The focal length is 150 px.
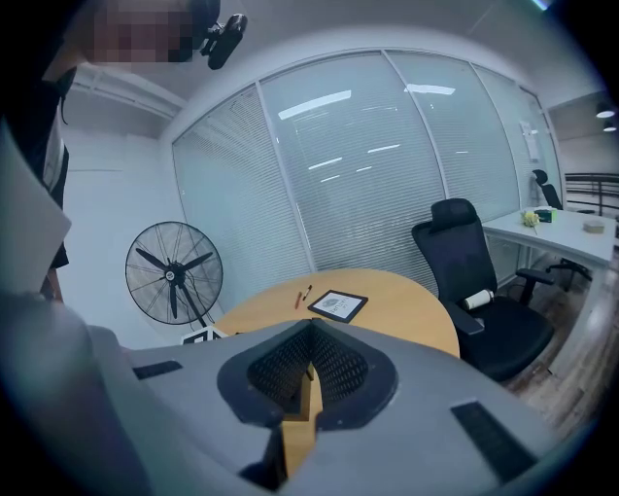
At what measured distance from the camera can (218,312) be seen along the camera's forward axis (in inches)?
49.93

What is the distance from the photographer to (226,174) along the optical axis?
999mm

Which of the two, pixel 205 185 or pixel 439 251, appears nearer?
pixel 439 251

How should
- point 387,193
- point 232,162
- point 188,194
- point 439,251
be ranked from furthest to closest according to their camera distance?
point 188,194
point 232,162
point 387,193
point 439,251

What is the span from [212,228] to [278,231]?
0.610m

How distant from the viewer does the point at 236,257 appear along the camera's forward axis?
114.0 cm

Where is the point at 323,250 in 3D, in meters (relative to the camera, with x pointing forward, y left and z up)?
(1.024, -0.095, -0.017)

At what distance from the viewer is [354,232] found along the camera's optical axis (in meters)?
0.960

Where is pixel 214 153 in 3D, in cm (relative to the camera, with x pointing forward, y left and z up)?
(97.3, 79.4, 78.6)

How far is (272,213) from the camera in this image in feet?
3.336

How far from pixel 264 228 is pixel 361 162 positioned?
802 millimetres

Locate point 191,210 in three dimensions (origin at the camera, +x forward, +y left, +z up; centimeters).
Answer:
(111.7, 107.5, 34.0)

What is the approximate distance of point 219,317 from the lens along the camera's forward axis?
126.2 cm

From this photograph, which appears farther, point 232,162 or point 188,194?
point 188,194

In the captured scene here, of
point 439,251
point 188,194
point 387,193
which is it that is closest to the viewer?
point 439,251

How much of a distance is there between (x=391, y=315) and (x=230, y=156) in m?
1.397

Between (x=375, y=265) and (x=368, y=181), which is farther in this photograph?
(x=375, y=265)

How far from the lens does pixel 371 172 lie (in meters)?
0.850

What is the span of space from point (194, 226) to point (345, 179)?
1.333 meters

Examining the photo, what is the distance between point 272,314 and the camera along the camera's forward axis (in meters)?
0.632

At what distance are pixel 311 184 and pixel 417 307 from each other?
888 mm

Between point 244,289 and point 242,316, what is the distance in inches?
22.56

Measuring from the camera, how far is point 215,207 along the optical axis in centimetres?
107.3
